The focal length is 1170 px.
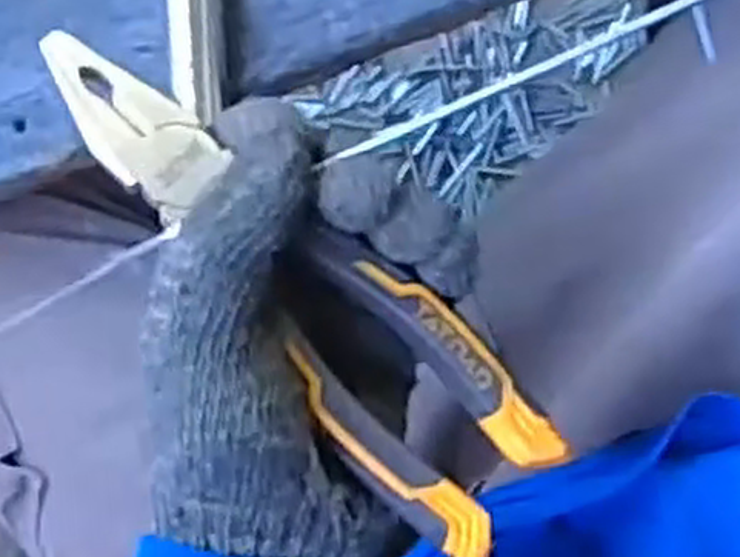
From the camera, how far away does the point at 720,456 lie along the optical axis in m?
0.43

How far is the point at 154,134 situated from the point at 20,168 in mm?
181

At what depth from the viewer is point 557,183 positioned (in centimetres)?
49.9

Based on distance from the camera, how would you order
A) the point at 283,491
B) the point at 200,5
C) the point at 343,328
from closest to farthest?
the point at 283,491 → the point at 343,328 → the point at 200,5

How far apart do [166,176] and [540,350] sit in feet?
0.69

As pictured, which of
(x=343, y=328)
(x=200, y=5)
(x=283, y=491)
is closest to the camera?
(x=283, y=491)

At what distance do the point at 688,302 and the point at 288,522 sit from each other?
19.6 cm

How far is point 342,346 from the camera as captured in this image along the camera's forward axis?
1.233 feet

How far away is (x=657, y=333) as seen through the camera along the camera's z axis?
0.45m

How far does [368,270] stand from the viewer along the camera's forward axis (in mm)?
351

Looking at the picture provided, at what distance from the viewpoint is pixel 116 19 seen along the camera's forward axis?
19.24 inches

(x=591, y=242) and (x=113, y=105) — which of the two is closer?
(x=113, y=105)

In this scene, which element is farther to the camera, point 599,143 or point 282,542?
point 599,143

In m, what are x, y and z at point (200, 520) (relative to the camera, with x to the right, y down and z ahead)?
(-0.047, 0.067, 0.326)

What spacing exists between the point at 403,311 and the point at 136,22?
20.8cm

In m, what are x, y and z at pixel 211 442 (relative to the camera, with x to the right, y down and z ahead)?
(-0.042, 0.044, 0.316)

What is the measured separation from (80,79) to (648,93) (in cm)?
25.0

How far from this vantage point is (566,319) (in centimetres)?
50.0

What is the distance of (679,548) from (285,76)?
24.2 cm

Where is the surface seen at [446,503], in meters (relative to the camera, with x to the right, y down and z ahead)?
(0.022, 0.065, 0.342)

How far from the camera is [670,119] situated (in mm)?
494

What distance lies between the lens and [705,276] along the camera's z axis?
451 millimetres
